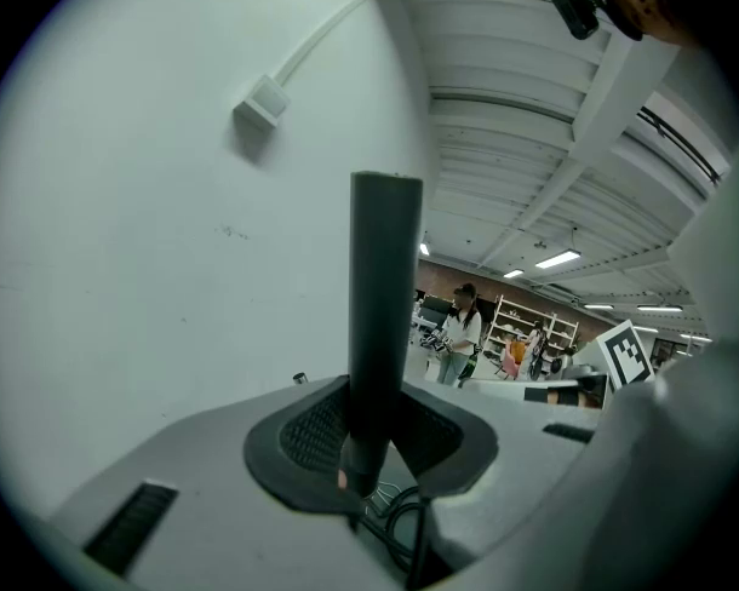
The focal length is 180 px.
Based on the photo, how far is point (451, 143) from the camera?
146.5 centimetres

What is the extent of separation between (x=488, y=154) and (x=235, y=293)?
92.37 inches

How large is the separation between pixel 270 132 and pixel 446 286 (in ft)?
17.033

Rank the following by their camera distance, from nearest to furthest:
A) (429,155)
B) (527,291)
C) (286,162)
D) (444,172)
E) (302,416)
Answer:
(302,416), (286,162), (429,155), (444,172), (527,291)

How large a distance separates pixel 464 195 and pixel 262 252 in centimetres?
288.9

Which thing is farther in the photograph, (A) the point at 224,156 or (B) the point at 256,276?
(B) the point at 256,276

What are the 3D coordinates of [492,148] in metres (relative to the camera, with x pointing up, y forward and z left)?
(1.447, 1.291, -1.210)

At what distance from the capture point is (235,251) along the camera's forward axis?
1.099 ft

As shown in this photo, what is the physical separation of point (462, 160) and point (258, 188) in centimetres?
226.5

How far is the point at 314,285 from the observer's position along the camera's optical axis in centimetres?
61.2

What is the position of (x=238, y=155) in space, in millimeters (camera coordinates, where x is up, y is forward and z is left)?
(271, 257, 257)

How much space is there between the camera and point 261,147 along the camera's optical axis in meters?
0.287

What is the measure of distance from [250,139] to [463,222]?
367.6cm

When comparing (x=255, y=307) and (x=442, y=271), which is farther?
(x=442, y=271)

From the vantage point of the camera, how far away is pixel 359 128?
516 mm

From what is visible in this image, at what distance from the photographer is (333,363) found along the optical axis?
35.75 inches

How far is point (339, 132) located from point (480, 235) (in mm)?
3805

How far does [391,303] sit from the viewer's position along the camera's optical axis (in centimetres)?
6.4

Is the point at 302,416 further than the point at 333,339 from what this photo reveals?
No

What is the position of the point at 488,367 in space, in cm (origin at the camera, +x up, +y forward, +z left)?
(-153.9, 333.2, -251.7)

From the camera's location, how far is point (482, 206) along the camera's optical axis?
2390 mm

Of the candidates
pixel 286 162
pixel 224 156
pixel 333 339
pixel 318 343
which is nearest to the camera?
pixel 224 156

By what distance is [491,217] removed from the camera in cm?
256.0
